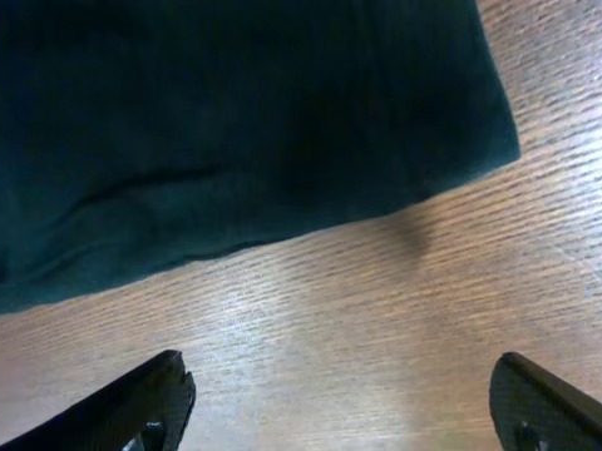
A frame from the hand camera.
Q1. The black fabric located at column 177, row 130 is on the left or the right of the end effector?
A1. left

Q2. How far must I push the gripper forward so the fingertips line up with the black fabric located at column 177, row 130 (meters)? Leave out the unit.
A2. 0.037

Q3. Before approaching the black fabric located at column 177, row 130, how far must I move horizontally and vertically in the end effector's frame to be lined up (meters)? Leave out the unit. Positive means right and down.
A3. -0.044, -0.049

